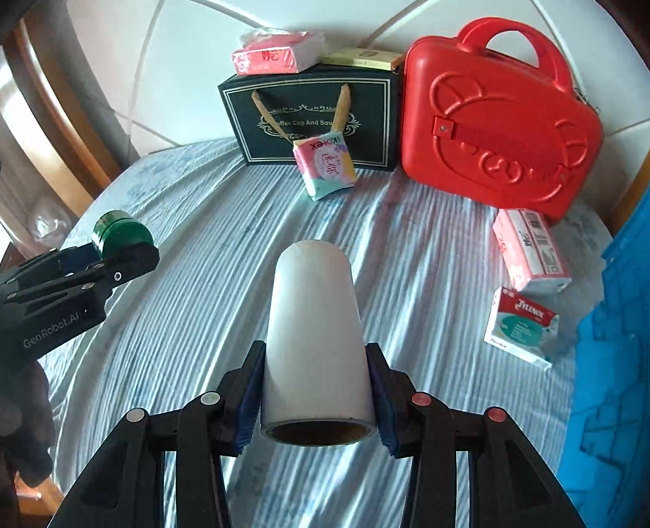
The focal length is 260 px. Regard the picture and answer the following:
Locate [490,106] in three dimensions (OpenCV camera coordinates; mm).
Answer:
(195, -188, 221)

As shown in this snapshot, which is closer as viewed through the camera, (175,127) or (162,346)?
(162,346)

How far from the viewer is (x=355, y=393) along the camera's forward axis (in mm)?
82

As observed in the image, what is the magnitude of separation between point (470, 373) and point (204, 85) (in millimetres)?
711

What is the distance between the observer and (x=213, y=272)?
350mm

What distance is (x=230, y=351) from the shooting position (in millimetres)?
285

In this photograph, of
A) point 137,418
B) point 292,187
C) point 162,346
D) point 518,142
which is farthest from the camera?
point 292,187

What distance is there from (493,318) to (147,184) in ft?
2.416

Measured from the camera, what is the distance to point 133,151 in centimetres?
63.2

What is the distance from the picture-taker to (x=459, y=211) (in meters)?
0.362

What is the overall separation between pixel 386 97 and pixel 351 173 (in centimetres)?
12.8

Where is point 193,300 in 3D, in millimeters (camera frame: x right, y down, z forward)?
(-182, 48, 328)

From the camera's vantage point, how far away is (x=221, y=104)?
0.490 m

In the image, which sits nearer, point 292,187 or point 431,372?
point 431,372

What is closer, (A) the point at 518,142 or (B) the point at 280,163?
(A) the point at 518,142

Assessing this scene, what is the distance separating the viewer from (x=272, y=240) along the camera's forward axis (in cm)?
36.2

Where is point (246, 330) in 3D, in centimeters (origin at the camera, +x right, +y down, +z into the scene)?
(-9.5, 8.0, 29.8)

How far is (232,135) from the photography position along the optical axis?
564mm

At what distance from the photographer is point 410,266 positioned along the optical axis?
1.049ft

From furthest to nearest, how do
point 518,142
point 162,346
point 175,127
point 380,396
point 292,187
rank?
point 175,127 > point 292,187 > point 162,346 > point 518,142 > point 380,396

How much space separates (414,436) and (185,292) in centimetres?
35.7

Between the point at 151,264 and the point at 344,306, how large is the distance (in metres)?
0.128

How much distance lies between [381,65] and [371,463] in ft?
1.561
